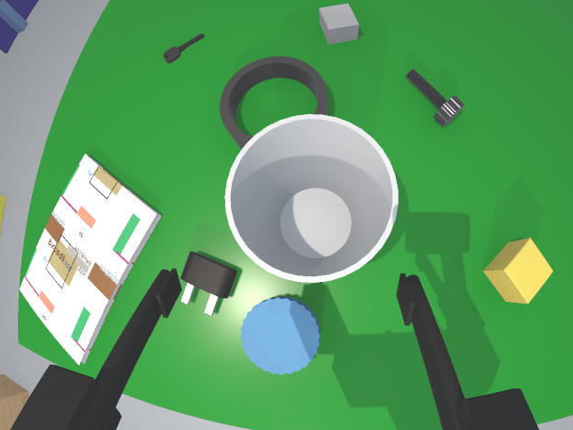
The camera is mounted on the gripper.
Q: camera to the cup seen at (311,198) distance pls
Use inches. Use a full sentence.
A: Measured from the camera, the cup seen at (311,198) is 9.9 in away.
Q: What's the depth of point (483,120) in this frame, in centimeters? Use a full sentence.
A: Point (483,120) appears at a camera distance of 25.1 cm.
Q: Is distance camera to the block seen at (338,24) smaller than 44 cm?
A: yes
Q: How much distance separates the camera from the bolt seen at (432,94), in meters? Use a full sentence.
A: Seen from the camera, the bolt seen at (432,94) lies at a depth of 0.242 m.
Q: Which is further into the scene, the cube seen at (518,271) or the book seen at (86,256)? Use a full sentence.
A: In terms of distance to the camera, between the cube seen at (518,271) and the book seen at (86,256) the larger belongs to the book.
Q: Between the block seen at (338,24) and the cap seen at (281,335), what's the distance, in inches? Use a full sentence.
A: The distance of the block seen at (338,24) from the cap seen at (281,335) is about 10.9 in.
